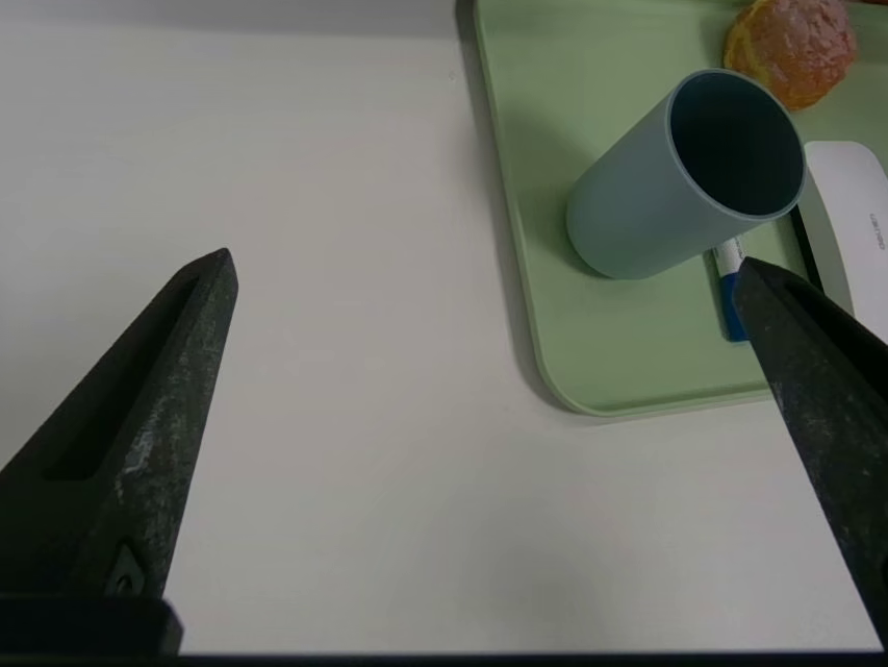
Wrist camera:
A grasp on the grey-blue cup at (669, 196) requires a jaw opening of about 67 millimeters.
